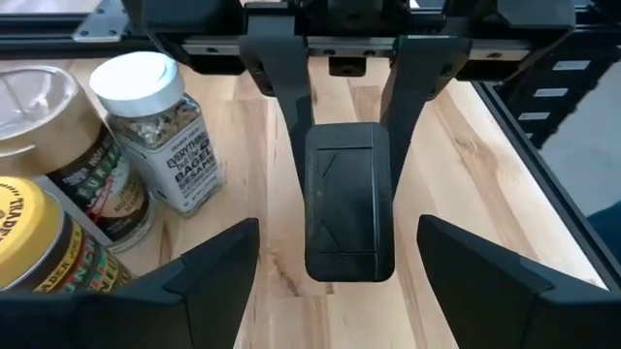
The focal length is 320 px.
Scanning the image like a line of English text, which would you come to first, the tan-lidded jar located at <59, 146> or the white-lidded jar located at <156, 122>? The tan-lidded jar
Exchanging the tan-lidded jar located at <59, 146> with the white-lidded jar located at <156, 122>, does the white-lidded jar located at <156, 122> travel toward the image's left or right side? Left
